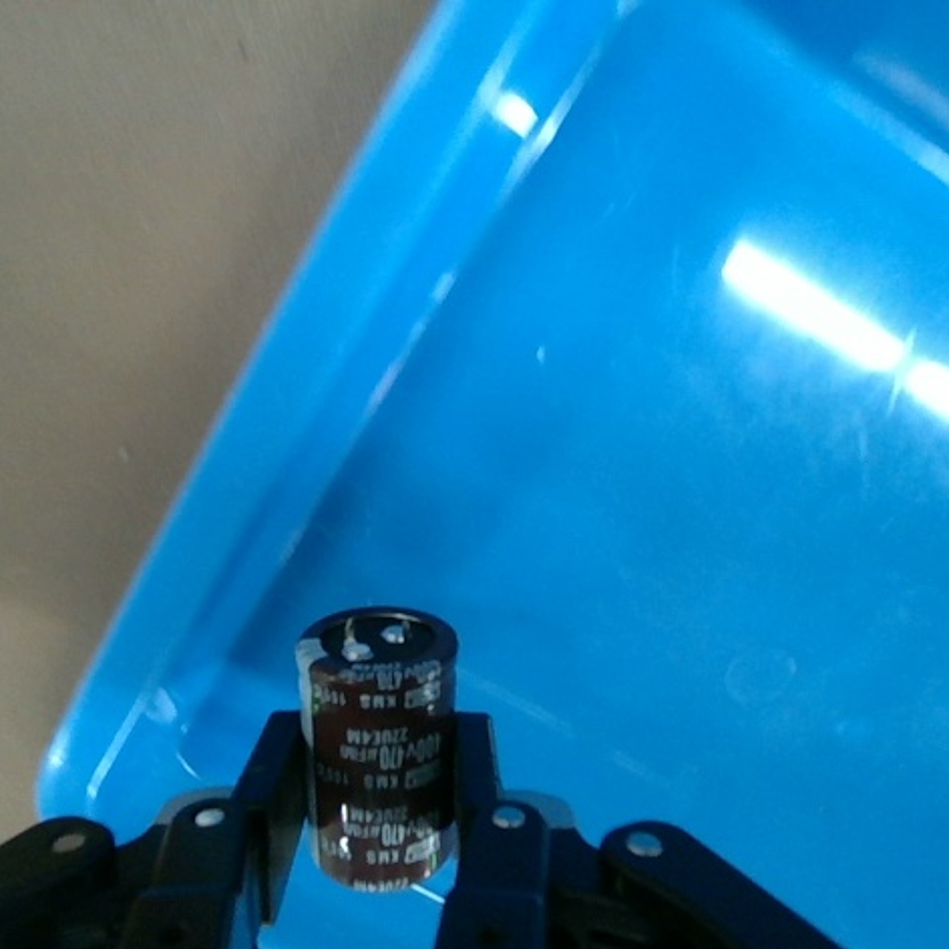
Which one's further back, the dark brown electrolytic capacitor located at (378,736) or the tray located at (684,463)?
Answer:
The tray.
the dark brown electrolytic capacitor located at (378,736) how wide
Answer:
1.0 inches.
wondering how long the dark brown electrolytic capacitor located at (378,736) is
Answer:
2.0 inches.
